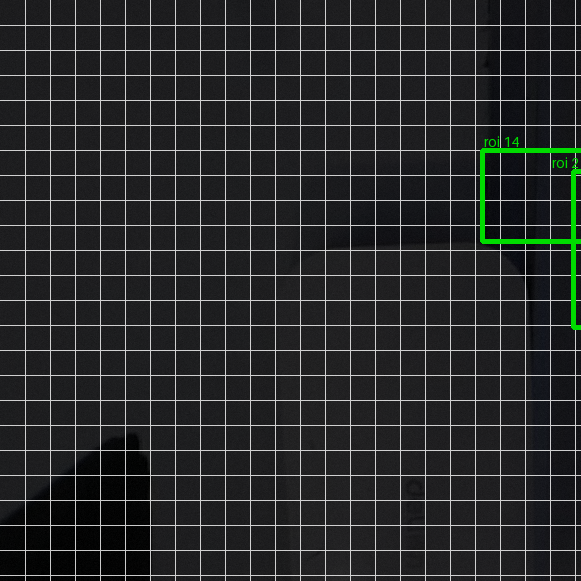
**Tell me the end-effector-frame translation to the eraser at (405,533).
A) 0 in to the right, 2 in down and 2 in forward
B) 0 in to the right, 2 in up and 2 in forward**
A) 0 in to the right, 2 in down and 2 in forward

